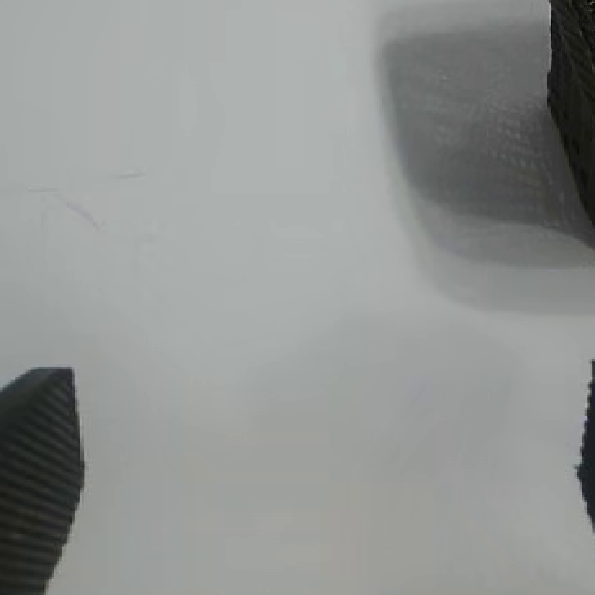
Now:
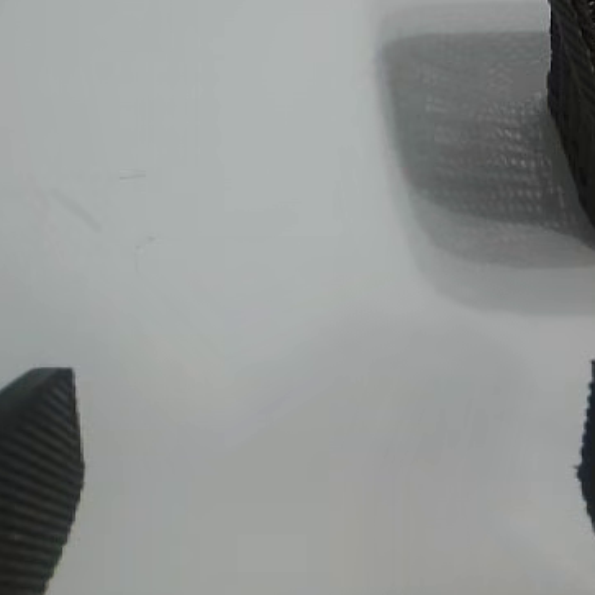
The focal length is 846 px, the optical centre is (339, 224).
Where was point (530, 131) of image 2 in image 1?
[530, 131]
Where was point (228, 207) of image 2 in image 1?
[228, 206]
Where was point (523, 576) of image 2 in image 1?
[524, 576]
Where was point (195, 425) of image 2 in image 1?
[195, 425]
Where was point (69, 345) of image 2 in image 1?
[69, 344]
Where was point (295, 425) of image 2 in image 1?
[295, 425]
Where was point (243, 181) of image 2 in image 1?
[243, 180]
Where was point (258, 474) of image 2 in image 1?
[258, 474]
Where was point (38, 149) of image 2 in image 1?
[37, 149]
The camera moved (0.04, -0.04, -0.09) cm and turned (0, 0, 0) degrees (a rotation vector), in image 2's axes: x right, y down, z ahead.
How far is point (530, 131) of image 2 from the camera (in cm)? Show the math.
In image 1: (530, 131)
Lens distortion: small
With the camera's turn undone = (530, 131) rotated by (0, 0, 0) degrees = (530, 131)
Parallax in x = 530 − 530 = 0 px, too small to triangulate
Estimated depth ≈ 49.2 cm
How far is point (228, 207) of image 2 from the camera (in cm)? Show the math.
In image 1: (228, 206)
Lens distortion: small
With the camera's turn undone = (228, 206) rotated by (0, 0, 0) degrees = (228, 206)
Parallax in y = 206 − 207 = -1 px, too small to triangulate
Estimated depth ≈ 44.3 cm
